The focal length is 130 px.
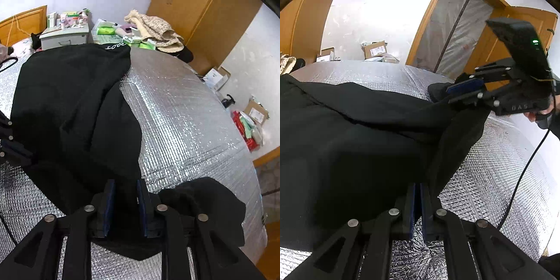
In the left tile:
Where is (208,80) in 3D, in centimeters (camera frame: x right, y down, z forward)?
(68.0, -59.1, 110.1)

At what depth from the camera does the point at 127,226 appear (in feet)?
0.46

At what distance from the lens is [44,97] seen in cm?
18.8

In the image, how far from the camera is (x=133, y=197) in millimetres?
163

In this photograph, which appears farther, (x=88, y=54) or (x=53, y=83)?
(x=88, y=54)

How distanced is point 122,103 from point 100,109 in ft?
0.14

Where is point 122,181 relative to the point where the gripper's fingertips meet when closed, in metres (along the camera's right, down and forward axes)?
(-0.012, 0.011, 0.044)

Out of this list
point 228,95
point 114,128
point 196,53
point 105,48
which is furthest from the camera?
point 228,95

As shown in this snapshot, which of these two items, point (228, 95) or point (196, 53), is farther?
point (228, 95)

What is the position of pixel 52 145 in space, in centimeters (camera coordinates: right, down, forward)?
(-12.6, 0.6, 16.2)

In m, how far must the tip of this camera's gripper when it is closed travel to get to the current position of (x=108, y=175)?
0.05

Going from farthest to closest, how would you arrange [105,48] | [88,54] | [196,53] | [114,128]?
[196,53] > [105,48] > [88,54] > [114,128]

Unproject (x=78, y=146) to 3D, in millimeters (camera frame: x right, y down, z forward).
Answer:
(-85, 8, 172)

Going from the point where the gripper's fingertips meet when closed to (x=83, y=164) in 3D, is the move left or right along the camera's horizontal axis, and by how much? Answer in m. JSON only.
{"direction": "left", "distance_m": 0.065}

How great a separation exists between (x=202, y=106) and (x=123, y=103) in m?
0.24

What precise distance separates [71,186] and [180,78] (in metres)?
0.41

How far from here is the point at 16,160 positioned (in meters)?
0.12

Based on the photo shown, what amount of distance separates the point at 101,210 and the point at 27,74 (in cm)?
33.5

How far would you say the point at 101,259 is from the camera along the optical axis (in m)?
0.12

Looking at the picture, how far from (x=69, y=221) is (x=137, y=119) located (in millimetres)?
201

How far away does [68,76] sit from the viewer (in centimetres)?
22.3

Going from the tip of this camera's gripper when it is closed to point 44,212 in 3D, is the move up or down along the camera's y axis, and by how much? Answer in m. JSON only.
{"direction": "down", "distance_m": 0.051}

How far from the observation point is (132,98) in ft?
0.86

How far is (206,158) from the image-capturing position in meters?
0.25

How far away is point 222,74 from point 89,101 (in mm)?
1337

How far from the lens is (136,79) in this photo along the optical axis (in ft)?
0.98
